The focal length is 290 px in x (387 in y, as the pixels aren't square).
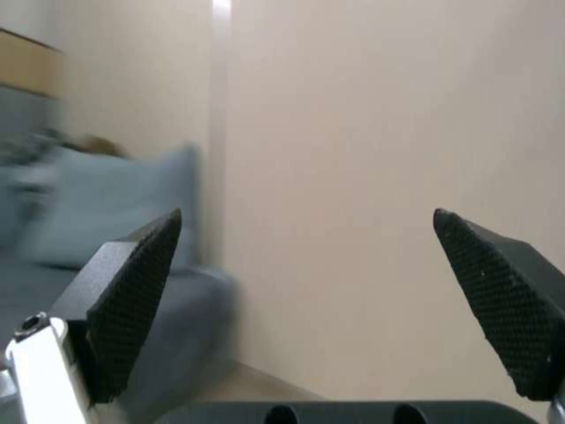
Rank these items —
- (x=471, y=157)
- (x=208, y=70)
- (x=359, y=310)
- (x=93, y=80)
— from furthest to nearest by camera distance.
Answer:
(x=93, y=80) → (x=208, y=70) → (x=359, y=310) → (x=471, y=157)

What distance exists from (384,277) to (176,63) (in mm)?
1066

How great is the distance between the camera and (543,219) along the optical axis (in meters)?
0.687

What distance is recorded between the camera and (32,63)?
1.650 meters

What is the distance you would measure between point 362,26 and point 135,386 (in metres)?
0.980

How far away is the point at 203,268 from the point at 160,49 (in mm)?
766

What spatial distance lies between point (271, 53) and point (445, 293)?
0.809m

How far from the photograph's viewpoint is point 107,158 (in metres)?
1.206

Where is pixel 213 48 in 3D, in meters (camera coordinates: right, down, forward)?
(-0.276, -0.491, 1.139)

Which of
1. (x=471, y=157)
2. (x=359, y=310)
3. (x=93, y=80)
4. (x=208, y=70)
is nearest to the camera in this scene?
(x=471, y=157)

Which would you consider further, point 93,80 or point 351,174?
point 93,80

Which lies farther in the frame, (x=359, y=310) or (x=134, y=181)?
(x=134, y=181)

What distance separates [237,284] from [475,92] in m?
0.929

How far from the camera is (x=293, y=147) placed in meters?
1.001

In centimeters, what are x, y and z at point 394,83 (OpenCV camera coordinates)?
(32.6, -28.1, 82.5)

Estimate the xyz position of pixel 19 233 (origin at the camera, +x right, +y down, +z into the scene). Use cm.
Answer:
(-135.1, 8.1, 145.9)

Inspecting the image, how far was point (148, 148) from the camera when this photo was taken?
138.0 centimetres

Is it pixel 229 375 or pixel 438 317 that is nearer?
pixel 438 317

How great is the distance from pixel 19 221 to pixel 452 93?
1.976m

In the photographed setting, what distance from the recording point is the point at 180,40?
48.04 inches

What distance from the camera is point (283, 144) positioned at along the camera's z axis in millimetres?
1020

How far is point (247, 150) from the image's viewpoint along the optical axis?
1.099m

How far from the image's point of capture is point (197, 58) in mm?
1184
